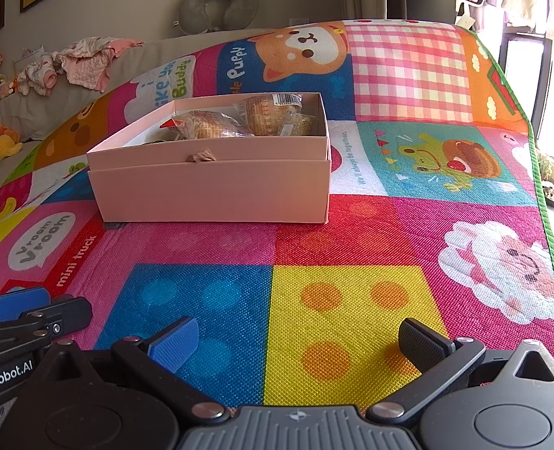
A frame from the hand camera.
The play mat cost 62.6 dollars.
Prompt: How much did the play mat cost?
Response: 62.6 dollars

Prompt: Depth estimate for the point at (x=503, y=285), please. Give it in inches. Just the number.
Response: 6.8

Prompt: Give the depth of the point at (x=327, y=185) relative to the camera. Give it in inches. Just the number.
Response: 8.5

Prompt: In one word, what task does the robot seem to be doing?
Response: Packing

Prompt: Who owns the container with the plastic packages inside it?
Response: Can't tell from the photo.

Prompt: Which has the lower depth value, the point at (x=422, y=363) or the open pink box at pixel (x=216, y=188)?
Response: point at (x=422, y=363)

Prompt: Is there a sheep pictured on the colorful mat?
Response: Yes, a white sheep is pictured on the right side of the mat.

